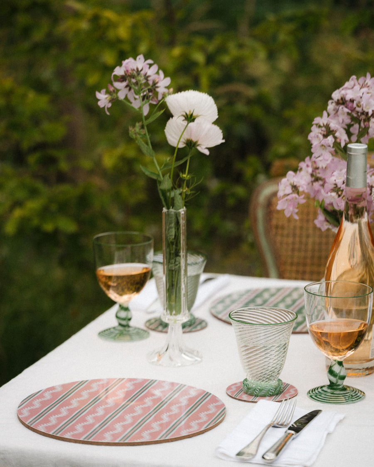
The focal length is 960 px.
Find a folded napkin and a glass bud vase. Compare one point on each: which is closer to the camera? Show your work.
Folded napkin: pixel (153, 294), depth ≈ 182.5 cm
Glass bud vase: pixel (175, 292), depth ≈ 147.1 cm
Compare the depths: 147.1 < 182.5
Answer: glass bud vase
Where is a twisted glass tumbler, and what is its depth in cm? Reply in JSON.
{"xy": [262, 346], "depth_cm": 133.2}
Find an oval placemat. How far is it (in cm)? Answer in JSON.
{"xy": [120, 411], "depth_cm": 128.6}
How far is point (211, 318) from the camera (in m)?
1.72
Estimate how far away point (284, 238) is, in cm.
236.8
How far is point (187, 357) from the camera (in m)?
1.49
